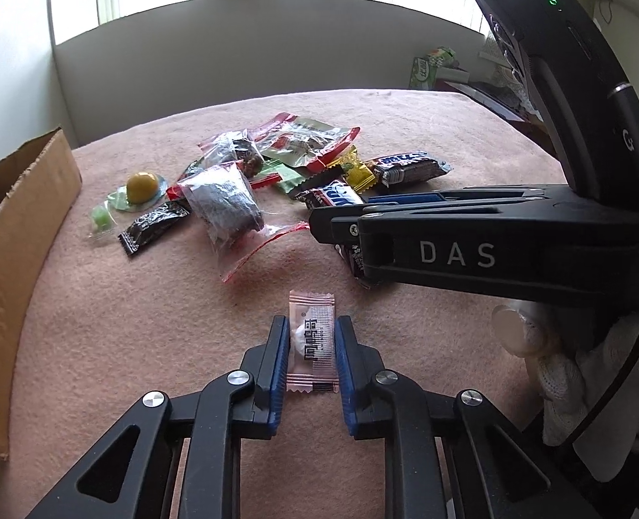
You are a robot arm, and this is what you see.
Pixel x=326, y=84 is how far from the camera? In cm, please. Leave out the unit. 75.0
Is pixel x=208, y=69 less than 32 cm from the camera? no
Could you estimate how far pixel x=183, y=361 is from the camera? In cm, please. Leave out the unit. 11.0
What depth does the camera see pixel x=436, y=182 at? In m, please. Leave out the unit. 0.215
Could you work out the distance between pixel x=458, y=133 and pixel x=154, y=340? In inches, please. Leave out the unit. 14.7
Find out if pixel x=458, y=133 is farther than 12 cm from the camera yes
